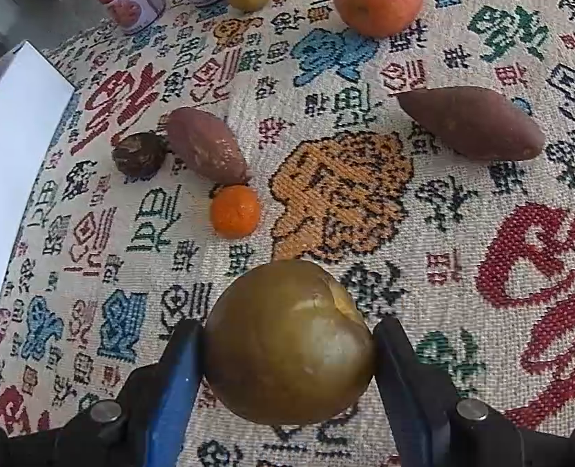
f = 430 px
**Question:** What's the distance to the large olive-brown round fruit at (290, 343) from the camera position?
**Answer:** about 104 mm

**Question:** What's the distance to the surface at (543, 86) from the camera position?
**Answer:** about 227 mm

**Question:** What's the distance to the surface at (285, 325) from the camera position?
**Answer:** about 105 mm

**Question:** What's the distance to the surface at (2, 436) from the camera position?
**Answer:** about 64 mm

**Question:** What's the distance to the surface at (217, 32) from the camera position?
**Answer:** about 407 mm

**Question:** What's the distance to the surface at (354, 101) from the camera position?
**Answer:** about 285 mm

